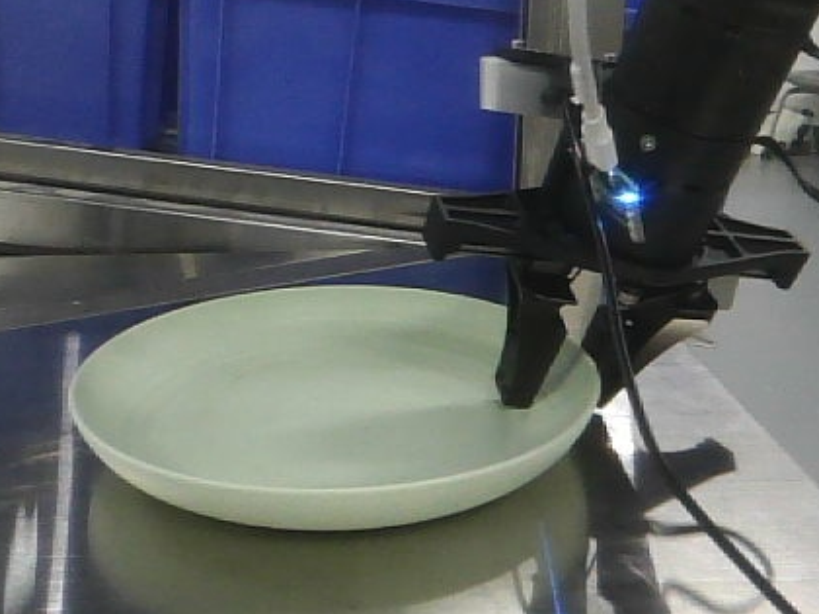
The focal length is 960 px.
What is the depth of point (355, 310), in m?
0.52
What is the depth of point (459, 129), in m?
0.76
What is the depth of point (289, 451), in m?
0.40
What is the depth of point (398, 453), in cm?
39.4
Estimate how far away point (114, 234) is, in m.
0.71
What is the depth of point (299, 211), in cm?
74.9
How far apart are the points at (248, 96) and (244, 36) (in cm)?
4.4
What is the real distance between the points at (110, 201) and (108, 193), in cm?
0.6
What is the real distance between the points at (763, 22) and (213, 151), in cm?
52.2
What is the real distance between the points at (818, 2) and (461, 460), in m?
0.20
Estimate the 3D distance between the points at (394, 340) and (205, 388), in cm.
10.7
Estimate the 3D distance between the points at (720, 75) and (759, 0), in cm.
2.5
